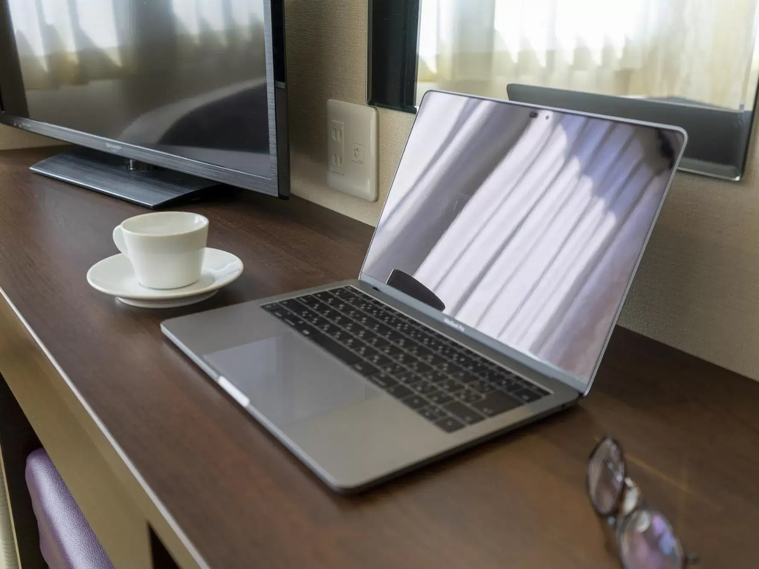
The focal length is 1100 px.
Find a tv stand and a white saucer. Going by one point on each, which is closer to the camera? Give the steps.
Tv stand: pixel (123, 177), depth ≈ 136.1 cm
White saucer: pixel (145, 297), depth ≈ 91.5 cm
Compare the depths: 91.5 < 136.1
Closer to the camera: white saucer
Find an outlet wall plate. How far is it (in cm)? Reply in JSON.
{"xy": [352, 149], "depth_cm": 120.4}
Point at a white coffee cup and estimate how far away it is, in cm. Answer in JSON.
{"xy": [164, 247], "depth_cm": 91.1}
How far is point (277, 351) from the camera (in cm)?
83.5
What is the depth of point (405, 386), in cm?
79.1
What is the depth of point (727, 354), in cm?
86.2
